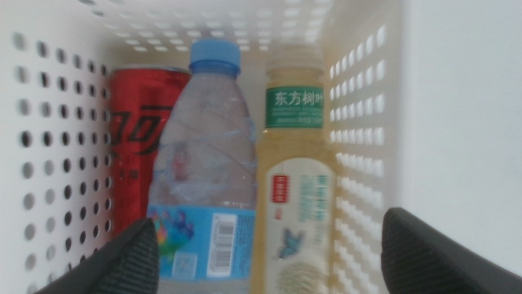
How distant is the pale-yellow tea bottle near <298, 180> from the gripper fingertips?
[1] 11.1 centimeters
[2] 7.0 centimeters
[1] 11.1 centimeters
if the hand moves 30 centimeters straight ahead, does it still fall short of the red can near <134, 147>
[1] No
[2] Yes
[1] No
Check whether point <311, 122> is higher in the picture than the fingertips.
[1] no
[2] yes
[2] yes
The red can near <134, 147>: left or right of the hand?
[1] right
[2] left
[2] left
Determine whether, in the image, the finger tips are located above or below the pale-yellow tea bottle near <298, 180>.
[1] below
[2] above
[1] below
